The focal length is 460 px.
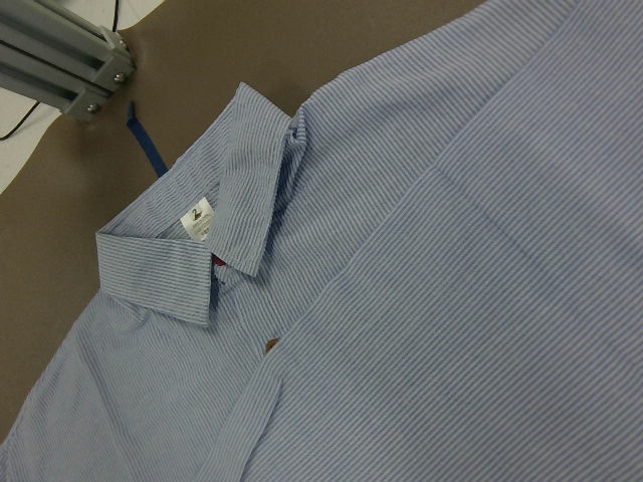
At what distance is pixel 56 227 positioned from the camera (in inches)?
15.08

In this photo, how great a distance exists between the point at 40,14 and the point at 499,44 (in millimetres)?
274

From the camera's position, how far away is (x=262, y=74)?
0.312 meters

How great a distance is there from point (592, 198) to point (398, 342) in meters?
0.122

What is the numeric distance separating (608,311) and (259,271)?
0.635 feet

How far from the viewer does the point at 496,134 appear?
0.245 meters

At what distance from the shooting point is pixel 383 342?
25.9cm

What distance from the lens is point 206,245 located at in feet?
1.003

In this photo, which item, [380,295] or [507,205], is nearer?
[507,205]

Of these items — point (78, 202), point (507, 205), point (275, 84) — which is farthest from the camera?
point (78, 202)

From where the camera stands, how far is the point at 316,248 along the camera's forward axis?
0.282 metres

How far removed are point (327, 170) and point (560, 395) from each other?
17.4cm

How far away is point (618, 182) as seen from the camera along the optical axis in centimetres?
22.0

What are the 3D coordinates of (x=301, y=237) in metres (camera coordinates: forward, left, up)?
(0.288, 0.013, 0.001)

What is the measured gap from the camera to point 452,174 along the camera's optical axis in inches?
10.00

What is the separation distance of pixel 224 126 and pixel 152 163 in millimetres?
68

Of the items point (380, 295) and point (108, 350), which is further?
point (108, 350)

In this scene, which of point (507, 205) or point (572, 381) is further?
point (507, 205)

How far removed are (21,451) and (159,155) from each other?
268 millimetres

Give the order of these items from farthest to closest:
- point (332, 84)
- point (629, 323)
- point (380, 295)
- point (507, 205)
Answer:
point (332, 84) > point (380, 295) > point (507, 205) > point (629, 323)

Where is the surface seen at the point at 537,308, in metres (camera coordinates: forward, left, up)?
(0.229, -0.106, -0.034)

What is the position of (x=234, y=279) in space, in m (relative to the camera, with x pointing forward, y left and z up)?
(0.303, 0.057, -0.026)

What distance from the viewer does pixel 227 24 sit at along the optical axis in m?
0.329
